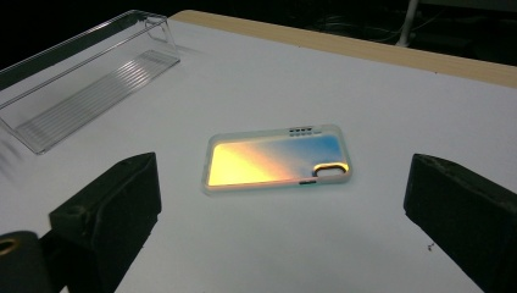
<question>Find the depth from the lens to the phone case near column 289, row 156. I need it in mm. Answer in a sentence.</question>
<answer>The camera is separated from the phone case near column 289, row 156 by 279 mm.</answer>
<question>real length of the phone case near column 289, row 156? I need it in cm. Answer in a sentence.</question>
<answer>The longest visible dimension of the phone case near column 289, row 156 is 14.9 cm.</answer>
